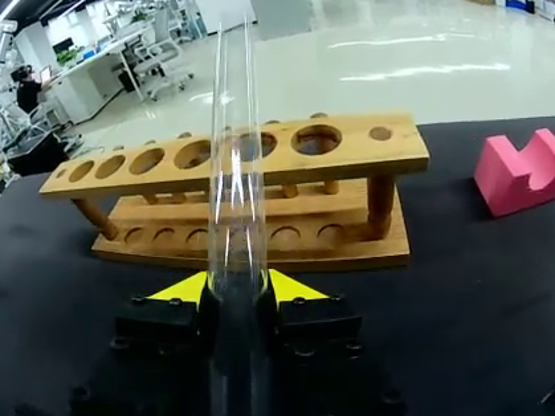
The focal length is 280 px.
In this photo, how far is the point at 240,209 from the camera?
0.10m

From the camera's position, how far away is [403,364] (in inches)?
4.64

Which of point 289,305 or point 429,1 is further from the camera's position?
point 429,1

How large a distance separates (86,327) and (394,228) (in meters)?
0.23

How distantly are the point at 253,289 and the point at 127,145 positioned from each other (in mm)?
2375

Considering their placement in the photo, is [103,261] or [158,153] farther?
[103,261]

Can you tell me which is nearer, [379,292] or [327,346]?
[327,346]

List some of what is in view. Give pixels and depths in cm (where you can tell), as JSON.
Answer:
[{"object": "pink notched block", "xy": [522, 172]}, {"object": "clear glass test tube", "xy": [239, 196]}, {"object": "wooden rack", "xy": [370, 145], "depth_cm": 10.8}]

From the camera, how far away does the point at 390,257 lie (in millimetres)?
153

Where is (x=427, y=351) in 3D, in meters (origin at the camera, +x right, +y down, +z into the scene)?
(0.080, 0.078, 0.118)

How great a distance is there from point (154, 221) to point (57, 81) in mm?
3709

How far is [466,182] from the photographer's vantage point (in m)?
0.18

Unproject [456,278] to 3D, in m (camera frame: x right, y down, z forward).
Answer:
(0.107, 0.045, 0.139)

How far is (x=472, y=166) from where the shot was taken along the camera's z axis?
0.19 m

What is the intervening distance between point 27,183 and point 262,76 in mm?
2343

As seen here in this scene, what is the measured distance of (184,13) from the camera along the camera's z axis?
4.01 metres

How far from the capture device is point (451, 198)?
17.6 centimetres

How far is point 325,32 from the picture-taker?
2.96m
